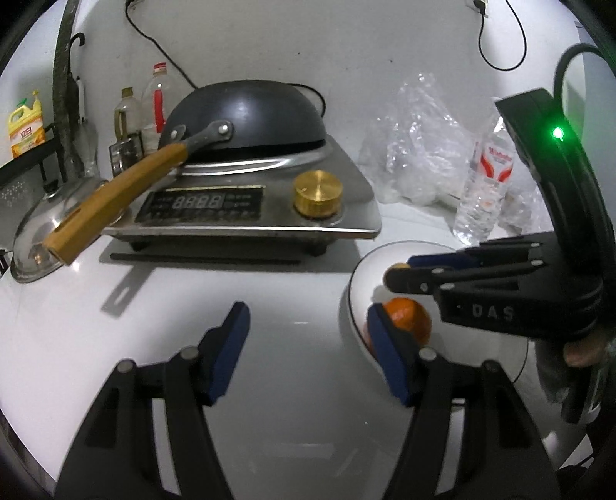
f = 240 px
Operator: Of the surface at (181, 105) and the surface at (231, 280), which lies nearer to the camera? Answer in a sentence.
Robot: Of the surface at (181, 105) and the surface at (231, 280), the lower depth value goes to the surface at (231, 280).
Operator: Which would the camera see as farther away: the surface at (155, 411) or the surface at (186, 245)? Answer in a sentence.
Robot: As for the surface at (155, 411) and the surface at (186, 245), the farther away is the surface at (186, 245).
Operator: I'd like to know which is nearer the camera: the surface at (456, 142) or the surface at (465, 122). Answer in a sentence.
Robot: Weighing the surface at (456, 142) against the surface at (465, 122) for camera distance, the nearer is the surface at (456, 142).
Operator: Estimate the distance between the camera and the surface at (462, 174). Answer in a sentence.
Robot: The picture puts the surface at (462, 174) at a depth of 288 millimetres.
